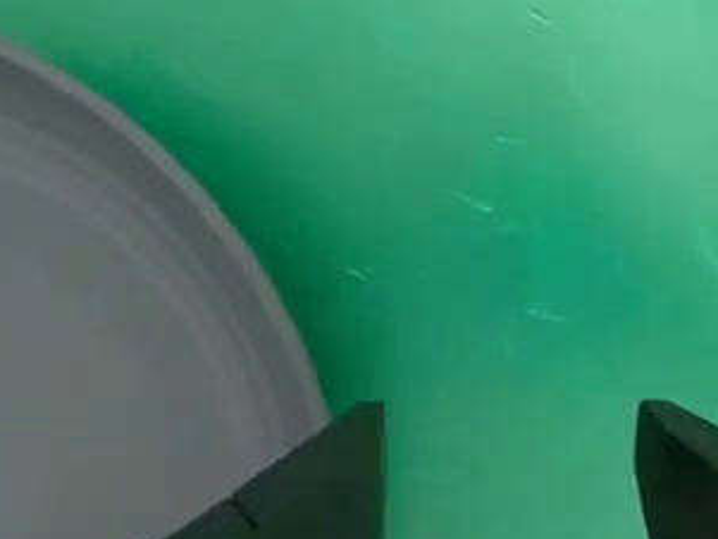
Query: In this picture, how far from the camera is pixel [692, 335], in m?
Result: 0.148
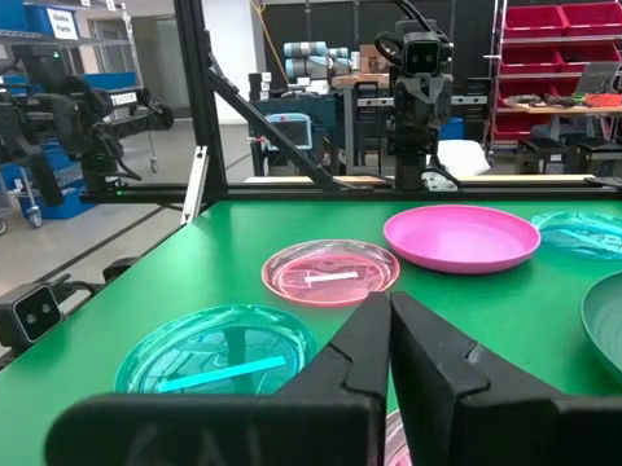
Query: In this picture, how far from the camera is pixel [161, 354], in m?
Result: 0.369
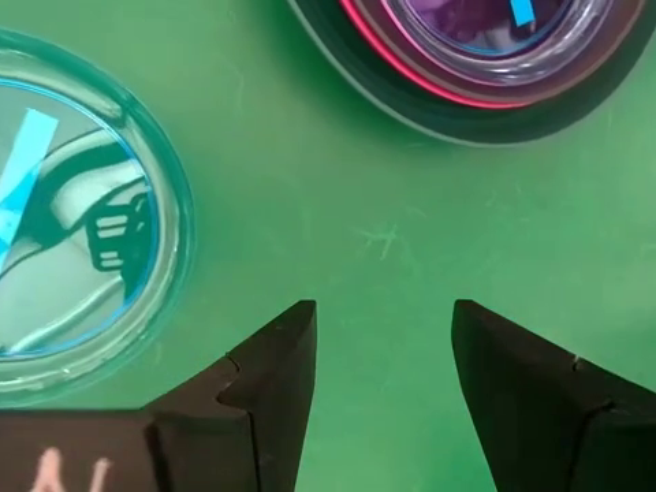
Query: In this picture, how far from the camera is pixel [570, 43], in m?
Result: 0.235
